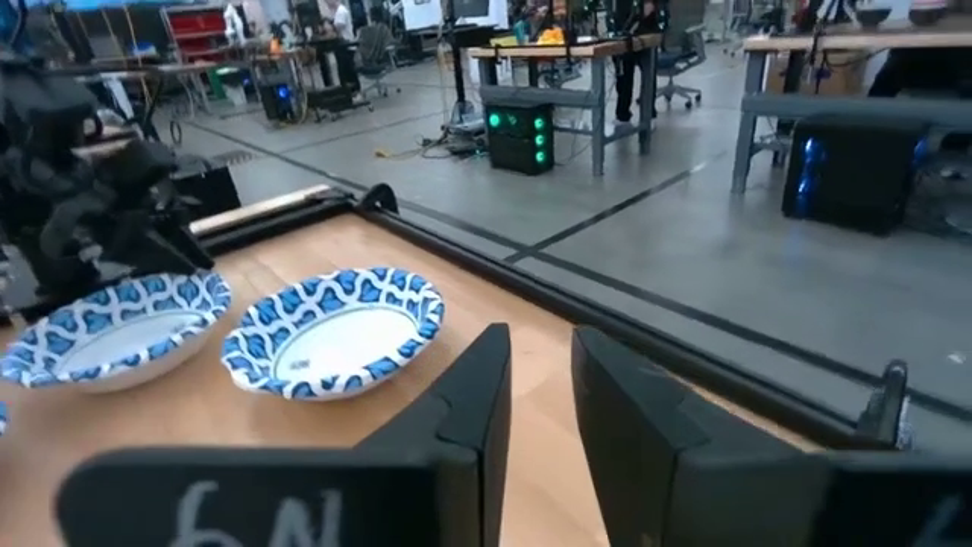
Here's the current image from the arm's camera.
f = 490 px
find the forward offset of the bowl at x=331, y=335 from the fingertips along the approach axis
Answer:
Counting only the direction the gripper points, the bowl at x=331, y=335 is ahead of the jaw tips by 32.0 centimetres.
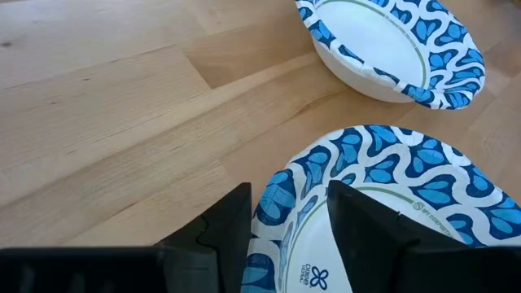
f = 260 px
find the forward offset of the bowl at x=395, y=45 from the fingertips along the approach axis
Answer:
Counting only the direction the gripper points, the bowl at x=395, y=45 is ahead of the jaw tips by 19.0 centimetres.
